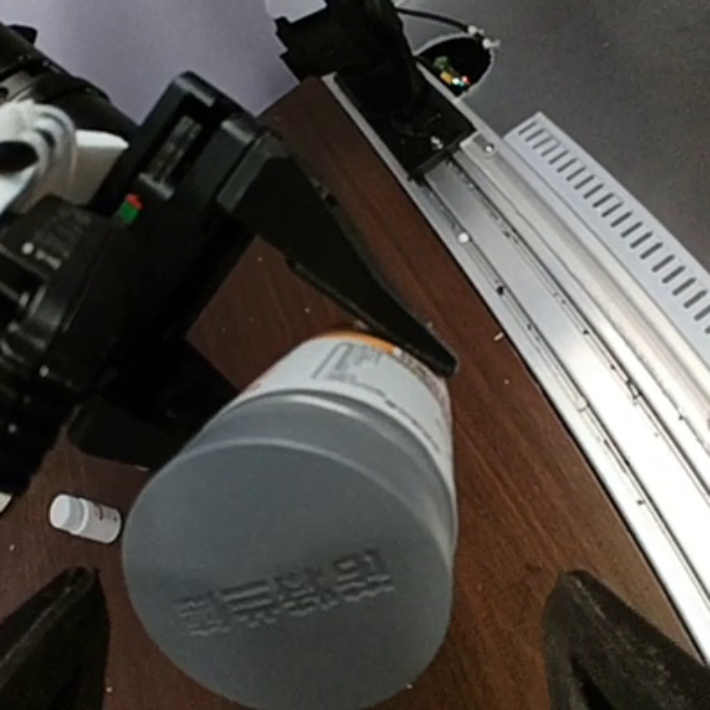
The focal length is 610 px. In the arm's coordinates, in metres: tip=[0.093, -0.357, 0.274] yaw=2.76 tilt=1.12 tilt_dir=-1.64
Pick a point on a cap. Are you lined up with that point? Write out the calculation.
Cap: at (291, 566)
Going straight down, the gripper lands at: (327, 610)
Offset right in the image ~ 0.007 m, ignoring height (the point only appears left of the landing spot because of the viewpoint)
Offset up in the image ~ 0.005 m
Image right, in the arm's axes = (cos(yaw), sin(yaw)) = (cos(2.76), sin(2.76)) = (-0.928, 0.372)
Image up, in the arm's axes = (-sin(yaw), cos(yaw)) = (-0.372, -0.928)
Move = offset right * image right + offset up * image up = 0.007 * (-0.928, 0.372) + 0.005 * (-0.372, -0.928) = (-0.008, -0.002) m
Target = tip + move = (0.093, -0.357) + (-0.008, -0.002) = (0.085, -0.359) m
Distance to move = sqrt((-0.008)**2 + (-0.002)**2) = 0.008 m
Lined up (within 0.02 m)? 0.008 < 0.02, so yes
